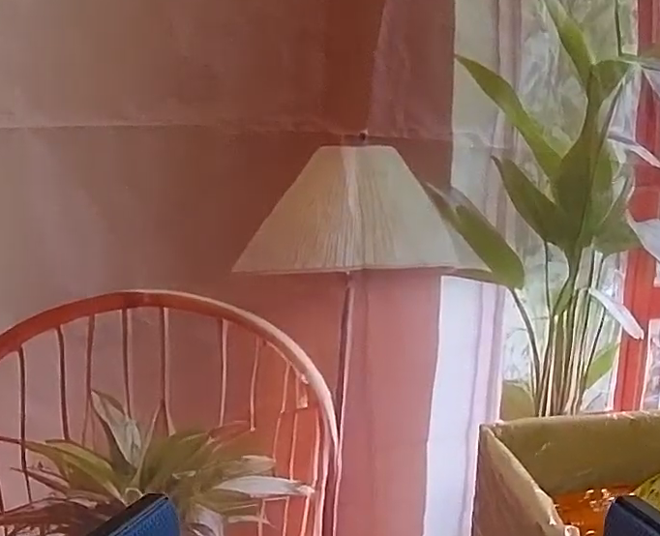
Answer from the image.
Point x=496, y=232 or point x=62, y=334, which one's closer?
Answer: point x=62, y=334
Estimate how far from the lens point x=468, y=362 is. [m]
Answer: approximately 0.779 meters
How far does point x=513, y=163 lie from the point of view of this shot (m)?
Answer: approximately 0.763 meters
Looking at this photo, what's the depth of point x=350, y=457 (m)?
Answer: approximately 0.737 meters
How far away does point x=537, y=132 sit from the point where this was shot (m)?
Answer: approximately 0.771 meters
